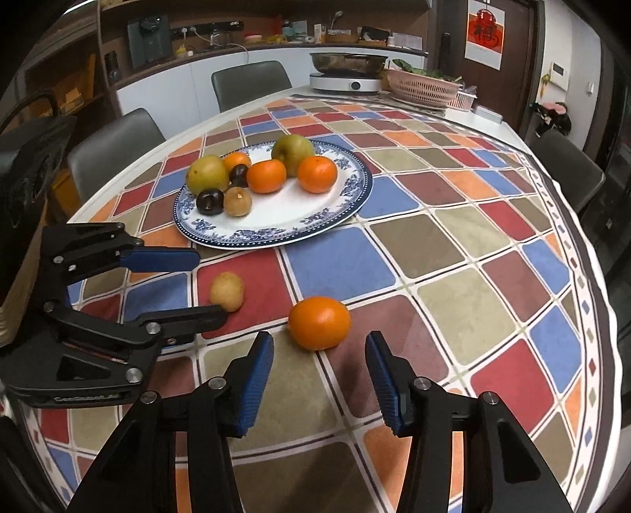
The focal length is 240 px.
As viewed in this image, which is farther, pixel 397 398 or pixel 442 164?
pixel 442 164

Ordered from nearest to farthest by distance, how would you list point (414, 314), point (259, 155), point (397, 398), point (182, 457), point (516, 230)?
point (397, 398)
point (182, 457)
point (414, 314)
point (516, 230)
point (259, 155)

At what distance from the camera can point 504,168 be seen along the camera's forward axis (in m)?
0.314

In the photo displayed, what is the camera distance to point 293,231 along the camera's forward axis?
0.185 metres

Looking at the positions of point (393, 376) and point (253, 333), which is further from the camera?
point (253, 333)

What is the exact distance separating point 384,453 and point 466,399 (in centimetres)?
6.1

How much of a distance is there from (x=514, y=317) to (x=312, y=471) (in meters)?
0.178

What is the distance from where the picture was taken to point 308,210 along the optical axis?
0.704 feet

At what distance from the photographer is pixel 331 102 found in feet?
1.728

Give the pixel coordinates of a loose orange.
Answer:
(319, 322)

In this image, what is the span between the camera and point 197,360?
0.439ft

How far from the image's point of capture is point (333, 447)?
10.3 centimetres

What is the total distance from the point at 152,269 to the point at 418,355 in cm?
18.3

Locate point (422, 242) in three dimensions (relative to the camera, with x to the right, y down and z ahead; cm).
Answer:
(8.8, -2.5, 19.3)

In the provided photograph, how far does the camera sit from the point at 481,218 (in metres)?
0.218

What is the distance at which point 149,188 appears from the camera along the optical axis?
28.4 centimetres

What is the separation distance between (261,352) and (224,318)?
4.7 centimetres

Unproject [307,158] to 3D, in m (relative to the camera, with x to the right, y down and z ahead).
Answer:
(-0.011, -0.110, 0.219)
